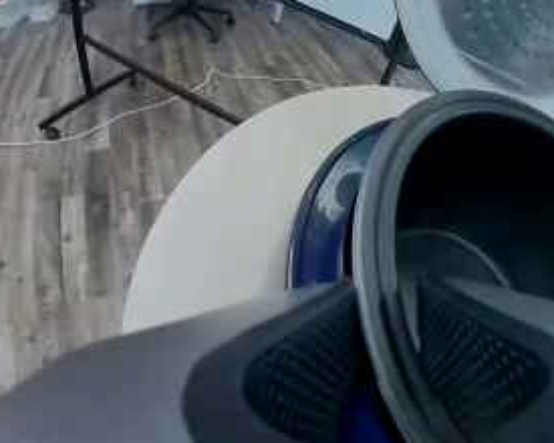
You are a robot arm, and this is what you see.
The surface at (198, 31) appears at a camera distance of 189.9 centimetres.
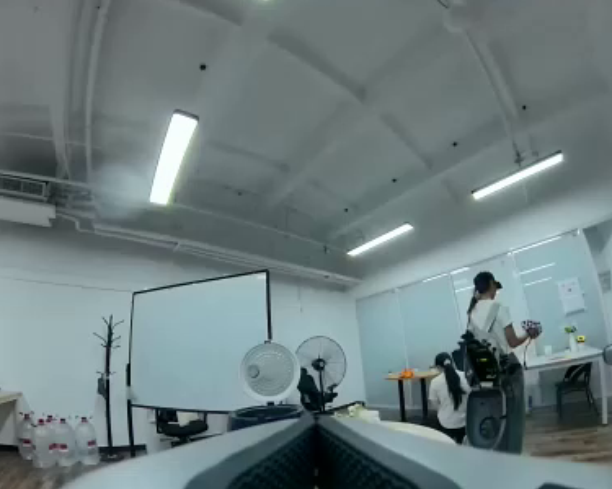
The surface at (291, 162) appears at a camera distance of 353.1 centimetres.
